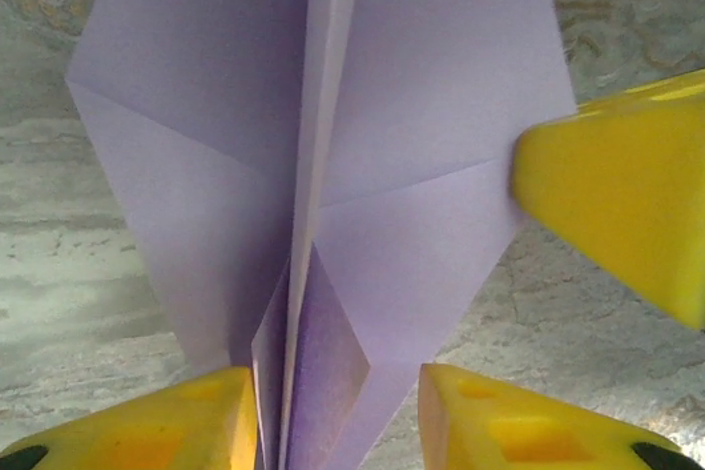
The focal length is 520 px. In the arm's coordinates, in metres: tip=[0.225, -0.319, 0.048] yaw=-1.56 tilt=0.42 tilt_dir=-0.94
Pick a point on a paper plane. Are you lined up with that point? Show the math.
Paper plane: pixel (295, 91)
Where the gripper would land: (288, 319)
Error right in the image: about -0.001 m
Error up in the image: about 0.052 m
Image right, in the arm's axes = (cos(yaw), sin(yaw)) = (cos(-1.56), sin(-1.56)) = (0.011, -1.000)
Image up, in the arm's axes = (-sin(yaw), cos(yaw)) = (1.000, 0.011)
Move = error right * image right + error up * image up = -0.001 * (0.011, -1.000) + 0.052 * (1.000, 0.011) = (0.052, 0.002) m
Target = tip + move = (0.225, -0.319) + (0.052, 0.002) = (0.277, -0.317) m
Length of the move = sqrt(0.052^2 + 0.002^2) = 0.052 m
Lined up (within 0.02 m)? 0.052 >= 0.02, so no
